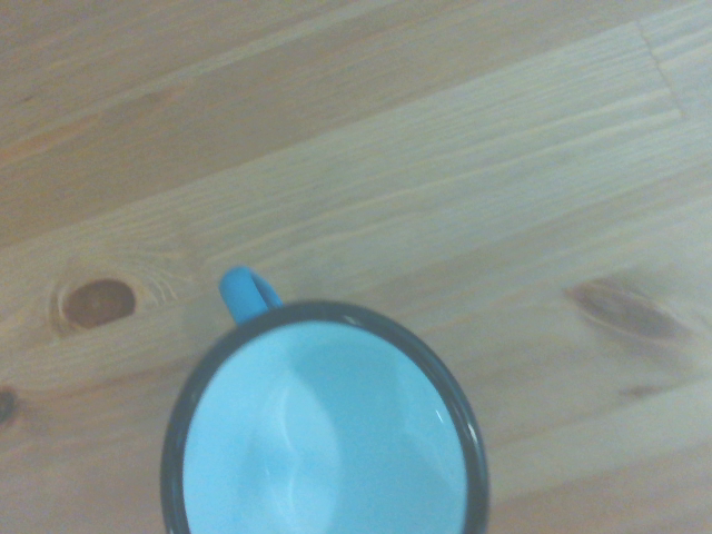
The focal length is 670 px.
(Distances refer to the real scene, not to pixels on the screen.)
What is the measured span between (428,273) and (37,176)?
18.4cm

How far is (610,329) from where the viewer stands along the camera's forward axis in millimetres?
265

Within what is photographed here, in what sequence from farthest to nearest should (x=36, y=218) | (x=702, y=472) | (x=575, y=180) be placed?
(x=36, y=218)
(x=575, y=180)
(x=702, y=472)

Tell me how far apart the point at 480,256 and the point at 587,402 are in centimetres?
7.0

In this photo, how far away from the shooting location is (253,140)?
300 millimetres

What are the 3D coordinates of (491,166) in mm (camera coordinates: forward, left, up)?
(284, -58, 46)

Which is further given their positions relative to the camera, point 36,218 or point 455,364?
point 36,218

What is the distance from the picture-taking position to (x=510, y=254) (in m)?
0.276

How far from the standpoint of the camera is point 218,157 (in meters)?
0.301

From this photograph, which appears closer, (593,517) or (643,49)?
(593,517)

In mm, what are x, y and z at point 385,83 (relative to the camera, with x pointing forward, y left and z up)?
(297, -14, 84)

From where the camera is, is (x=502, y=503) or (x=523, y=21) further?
(x=523, y=21)

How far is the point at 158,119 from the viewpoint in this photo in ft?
1.013

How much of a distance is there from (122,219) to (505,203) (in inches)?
6.57

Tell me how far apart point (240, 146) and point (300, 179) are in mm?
32

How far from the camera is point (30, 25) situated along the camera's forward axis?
0.328 meters

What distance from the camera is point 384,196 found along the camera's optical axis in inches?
11.31

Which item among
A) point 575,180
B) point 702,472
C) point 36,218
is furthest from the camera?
point 36,218

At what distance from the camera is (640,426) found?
0.257m

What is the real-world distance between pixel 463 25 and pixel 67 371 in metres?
0.228

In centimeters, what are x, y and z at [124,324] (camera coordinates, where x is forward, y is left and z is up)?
(29.1, 9.8, -2.1)

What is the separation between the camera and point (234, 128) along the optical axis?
0.303m

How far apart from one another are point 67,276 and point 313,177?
0.117m
